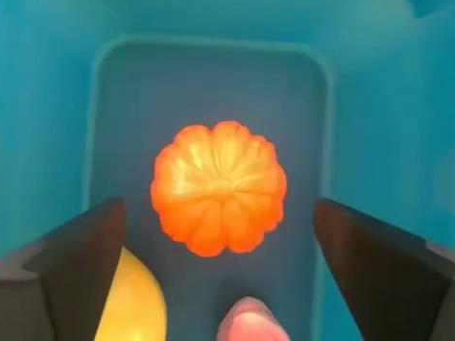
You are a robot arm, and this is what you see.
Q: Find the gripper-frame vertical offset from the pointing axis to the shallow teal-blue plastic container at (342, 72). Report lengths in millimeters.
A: 47 up
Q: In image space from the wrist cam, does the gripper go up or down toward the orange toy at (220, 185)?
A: up
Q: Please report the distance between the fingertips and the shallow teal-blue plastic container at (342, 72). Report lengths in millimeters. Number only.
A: 86
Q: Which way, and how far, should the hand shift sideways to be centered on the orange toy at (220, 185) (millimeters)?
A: 2 right
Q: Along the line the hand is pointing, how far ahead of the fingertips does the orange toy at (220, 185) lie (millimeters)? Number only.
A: 6
